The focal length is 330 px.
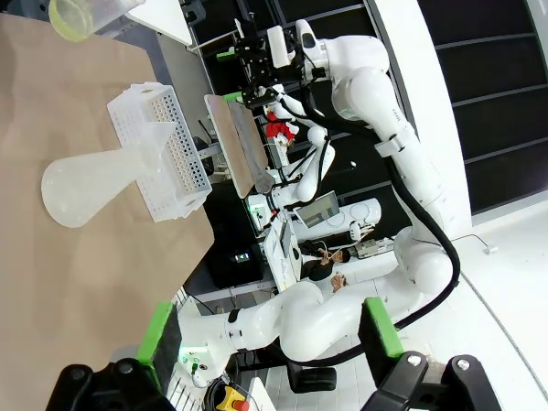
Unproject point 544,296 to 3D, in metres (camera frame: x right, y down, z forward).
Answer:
(2.859, 0.920, 2.545)

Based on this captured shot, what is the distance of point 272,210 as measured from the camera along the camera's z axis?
196.2 cm

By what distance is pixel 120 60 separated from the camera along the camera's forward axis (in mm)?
681

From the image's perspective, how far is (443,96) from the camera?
412.2 centimetres

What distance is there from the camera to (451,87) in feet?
13.54

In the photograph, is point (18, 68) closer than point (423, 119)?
Yes

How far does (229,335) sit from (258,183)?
5.087 ft

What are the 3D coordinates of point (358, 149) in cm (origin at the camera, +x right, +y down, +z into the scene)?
(122.8, -82.0, 468.8)

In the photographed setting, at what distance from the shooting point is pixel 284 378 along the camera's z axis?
9.154ft

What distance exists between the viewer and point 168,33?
1060 mm

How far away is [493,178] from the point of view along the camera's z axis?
4.40 m

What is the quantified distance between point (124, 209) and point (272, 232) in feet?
5.05

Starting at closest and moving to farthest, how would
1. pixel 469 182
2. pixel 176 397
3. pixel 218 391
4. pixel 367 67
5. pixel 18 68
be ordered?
pixel 18 68 → pixel 367 67 → pixel 176 397 → pixel 218 391 → pixel 469 182

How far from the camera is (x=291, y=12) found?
436.1 centimetres

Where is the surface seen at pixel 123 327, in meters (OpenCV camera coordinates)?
(-0.241, 0.194, 0.468)

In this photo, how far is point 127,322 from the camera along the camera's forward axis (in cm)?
47.9

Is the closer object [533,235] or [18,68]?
[18,68]

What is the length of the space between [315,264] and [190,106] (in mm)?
2390

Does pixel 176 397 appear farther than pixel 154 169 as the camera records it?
Yes

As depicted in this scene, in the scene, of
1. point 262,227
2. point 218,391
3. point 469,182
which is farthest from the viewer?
point 469,182

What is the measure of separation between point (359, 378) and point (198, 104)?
139.45 inches

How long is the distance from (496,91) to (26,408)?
5.63 meters

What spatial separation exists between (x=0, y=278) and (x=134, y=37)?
3.07 m
